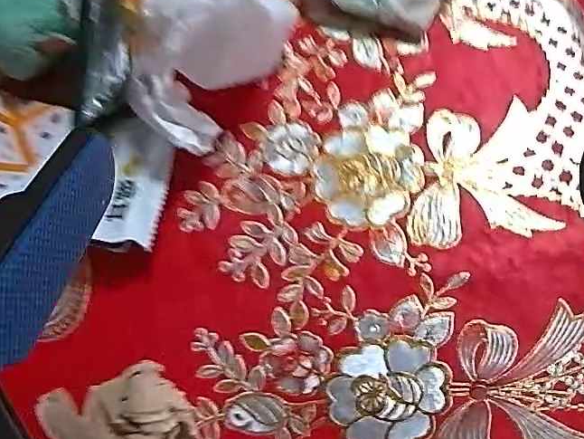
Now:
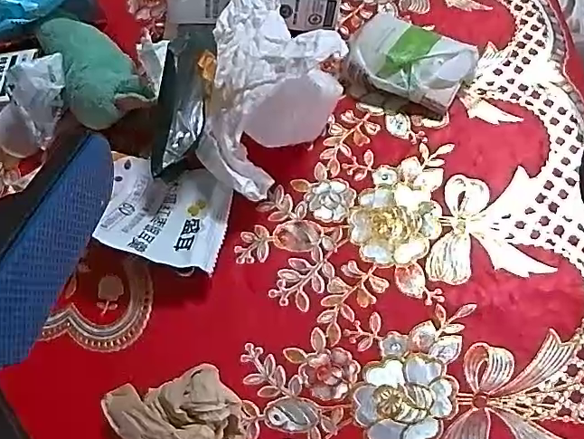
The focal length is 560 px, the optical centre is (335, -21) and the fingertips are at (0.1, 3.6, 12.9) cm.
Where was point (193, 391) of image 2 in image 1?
[131, 398]
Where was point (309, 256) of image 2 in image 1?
[266, 219]
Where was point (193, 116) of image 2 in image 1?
[120, 55]
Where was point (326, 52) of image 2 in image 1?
out of view
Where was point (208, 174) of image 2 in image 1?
[142, 124]
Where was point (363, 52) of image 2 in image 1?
out of view
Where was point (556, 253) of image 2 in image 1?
[563, 205]
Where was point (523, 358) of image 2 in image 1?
[528, 337]
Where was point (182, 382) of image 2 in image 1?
[121, 385]
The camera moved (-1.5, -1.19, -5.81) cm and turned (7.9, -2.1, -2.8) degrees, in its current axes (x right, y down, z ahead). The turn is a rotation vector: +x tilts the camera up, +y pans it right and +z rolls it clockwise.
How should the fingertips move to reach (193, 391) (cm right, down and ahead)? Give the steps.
Same point in image 1: (131, 398)
Lens distortion: noticeable, but triangulation still works here
Corrected for the turn = (131, 398) rotated by (-7.9, 2.1, 2.8) degrees = (106, 514)
Disparity in y = 514 - 391 = 123 px
Pixels from centre = 514 - (-21) = 535 px
Depth = (focal length × move down - pixels from centre × move ahead) / disparity = (560 × (-1.19) - 535 × (-5.81)) / 123 = (-666.4 - (-3108.35)) / 123 = 2441.95 / 123 = 19.9 cm
Right of the camera ≈ -6.5 cm
Down from the camera ≈ 18.9 cm
From the fingertips = (right, down, depth) - fingertips = (-6.5, 18.9, 19.9) - (0.1, 3.6, 12.9) = (-6.6, 15.3, 7.0) cm
Is that point where the fingertips would close? no
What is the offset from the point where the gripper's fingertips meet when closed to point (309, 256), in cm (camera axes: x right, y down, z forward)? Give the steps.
Same point in image 1: (266, 219)
Lens distortion: too large to triangulate
Estimated depth ≈ 27.9 cm
Right of the camera ≈ -1.4 cm
Down from the camera ≈ 15.1 cm
From the fingertips = (right, down, depth) - fingertips = (-1.4, 15.1, 27.9) - (0.1, 3.6, 12.9) = (-1.5, 11.5, 15.0) cm
Is that point where the fingertips would close? no
